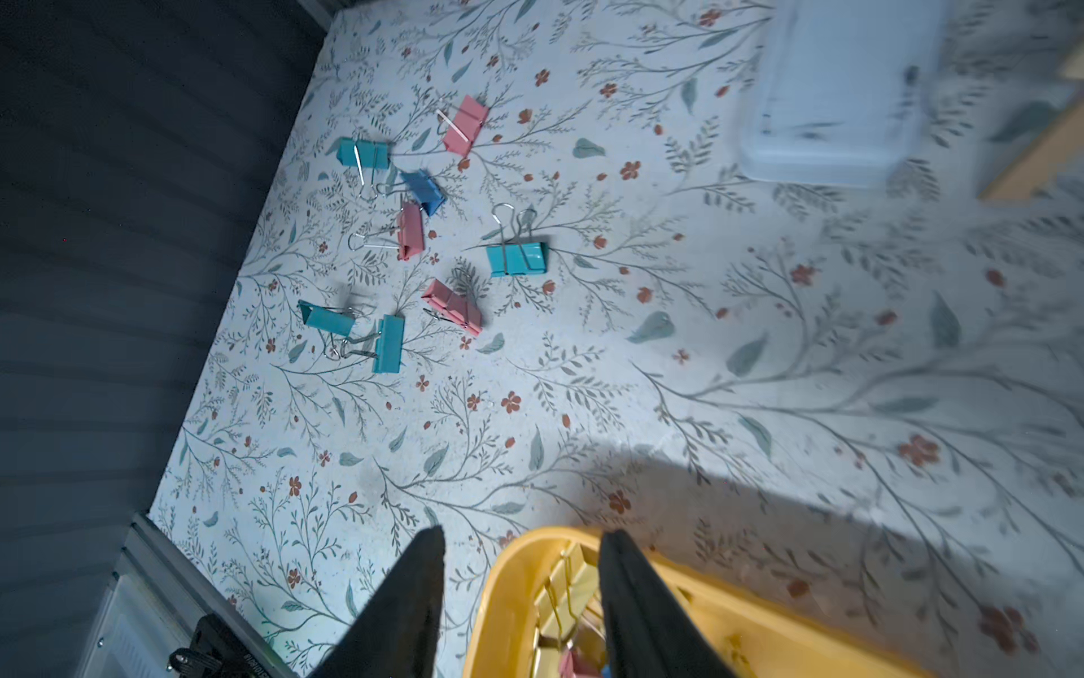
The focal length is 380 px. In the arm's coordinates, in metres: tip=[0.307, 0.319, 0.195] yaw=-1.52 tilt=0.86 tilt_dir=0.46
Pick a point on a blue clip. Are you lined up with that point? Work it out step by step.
Blue clip: at (419, 182)
Going straight down, the gripper lands at: (643, 493)
Offset right in the picture ≈ -0.196 m
Offset up in the picture ≈ 0.274 m
Picture right, in the arm's axes = (cos(yaw), sin(yaw)) = (cos(-1.52), sin(-1.52)) = (0.051, -0.999)
Picture up, in the arm's axes = (-sin(yaw), cos(yaw)) = (0.999, 0.051)
Move = offset right · picture right + offset up · picture up = -0.196 · (0.051, -0.999) + 0.274 · (0.999, 0.051) = (0.264, 0.210) m
Target = tip + move = (0.307, 0.319) + (0.264, 0.210) = (0.571, 0.529) m
Distance to move = √(0.264² + 0.210²) = 0.337 m
Lined up (within 0.02 m)? 0.337 ≥ 0.02, so no
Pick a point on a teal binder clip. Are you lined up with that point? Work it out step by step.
Teal binder clip: at (514, 260)
Going straight down, the gripper lands at: (643, 493)
Offset right in the picture ≈ -0.088 m
Offset up in the picture ≈ 0.170 m
Picture right, in the arm's axes = (cos(yaw), sin(yaw)) = (cos(-1.52), sin(-1.52)) = (0.051, -0.999)
Picture up, in the arm's axes = (-sin(yaw), cos(yaw)) = (0.999, 0.051)
Move = offset right · picture right + offset up · picture up = -0.088 · (0.051, -0.999) + 0.170 · (0.999, 0.051) = (0.165, 0.097) m
Target = tip + move = (0.307, 0.319) + (0.165, 0.097) = (0.472, 0.416) m
Distance to move = √(0.165² + 0.097²) = 0.191 m
Lined up (within 0.02 m)? 0.191 ≥ 0.02, so no
